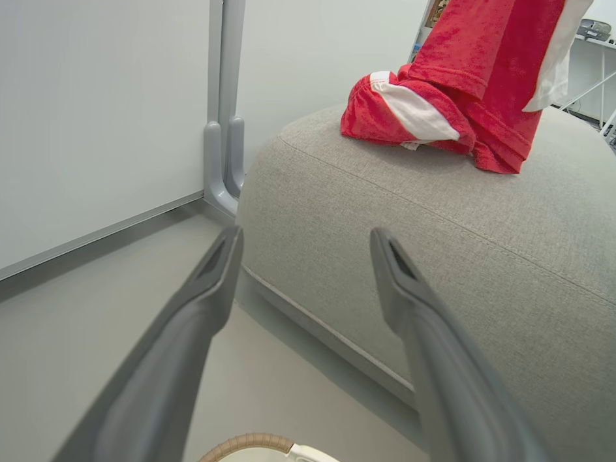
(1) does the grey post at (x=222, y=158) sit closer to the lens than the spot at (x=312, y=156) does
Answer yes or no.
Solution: No
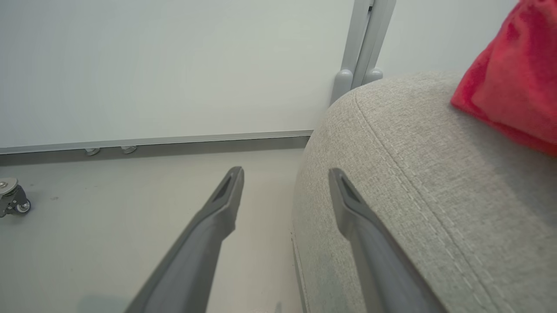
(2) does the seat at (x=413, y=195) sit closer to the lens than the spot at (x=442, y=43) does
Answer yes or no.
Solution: Yes
